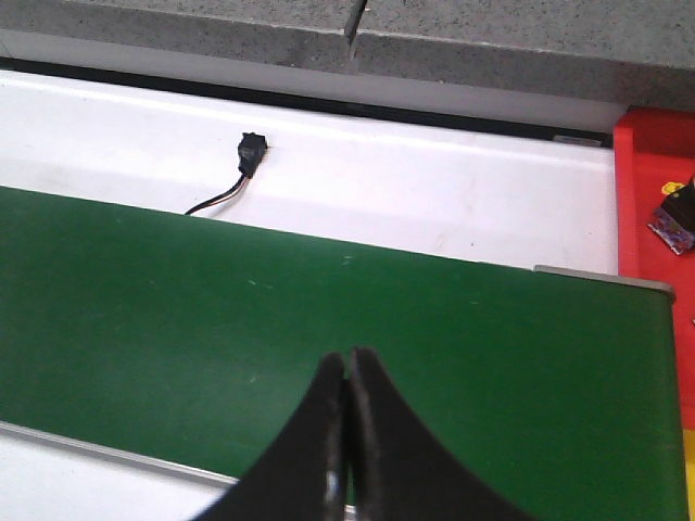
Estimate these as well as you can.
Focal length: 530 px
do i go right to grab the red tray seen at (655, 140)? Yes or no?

Yes.

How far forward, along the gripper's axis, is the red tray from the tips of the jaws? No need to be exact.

336mm.

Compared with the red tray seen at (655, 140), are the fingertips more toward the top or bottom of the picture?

Bottom.

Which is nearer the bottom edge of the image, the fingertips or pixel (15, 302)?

The fingertips.

